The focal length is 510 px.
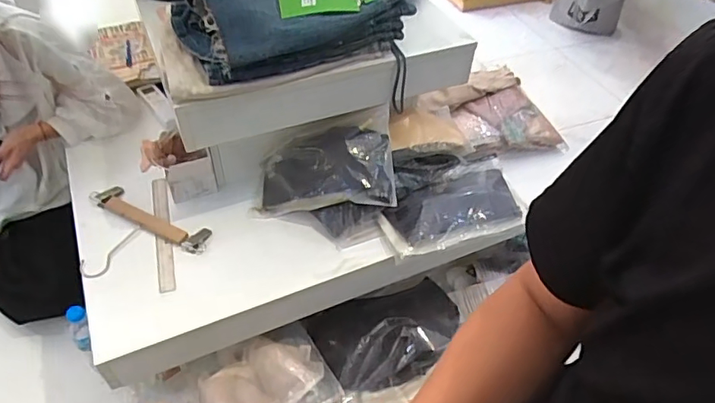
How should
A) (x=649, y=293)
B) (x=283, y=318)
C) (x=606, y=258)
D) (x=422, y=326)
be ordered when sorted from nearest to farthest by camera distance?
1. (x=649, y=293)
2. (x=606, y=258)
3. (x=283, y=318)
4. (x=422, y=326)

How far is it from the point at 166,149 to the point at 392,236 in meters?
0.497

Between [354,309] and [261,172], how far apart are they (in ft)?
1.209

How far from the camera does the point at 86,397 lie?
3.614ft

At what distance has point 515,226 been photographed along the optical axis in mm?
1077

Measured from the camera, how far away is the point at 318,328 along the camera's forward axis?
3.664 ft

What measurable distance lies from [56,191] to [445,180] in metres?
0.952

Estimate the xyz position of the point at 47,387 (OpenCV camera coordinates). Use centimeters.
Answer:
(-66.3, 39.7, 109.4)

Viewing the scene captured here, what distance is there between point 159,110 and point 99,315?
0.548m

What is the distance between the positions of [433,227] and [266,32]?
480 mm

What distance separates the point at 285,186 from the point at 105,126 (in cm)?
48.4

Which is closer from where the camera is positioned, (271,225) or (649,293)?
(649,293)

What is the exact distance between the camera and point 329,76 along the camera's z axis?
0.918 metres

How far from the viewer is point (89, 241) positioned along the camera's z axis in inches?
38.98

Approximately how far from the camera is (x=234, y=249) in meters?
1.015

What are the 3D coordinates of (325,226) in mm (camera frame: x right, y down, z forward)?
(-65, 51, 1031)

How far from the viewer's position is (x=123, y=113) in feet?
3.950

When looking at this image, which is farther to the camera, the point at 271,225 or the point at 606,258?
the point at 271,225

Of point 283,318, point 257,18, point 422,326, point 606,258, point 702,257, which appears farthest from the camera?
point 422,326

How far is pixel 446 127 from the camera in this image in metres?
1.114

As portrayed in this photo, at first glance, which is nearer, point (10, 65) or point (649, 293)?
point (649, 293)

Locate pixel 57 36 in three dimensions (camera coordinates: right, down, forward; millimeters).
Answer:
(-671, -369, 1144)

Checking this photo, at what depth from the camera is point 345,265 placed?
993 millimetres
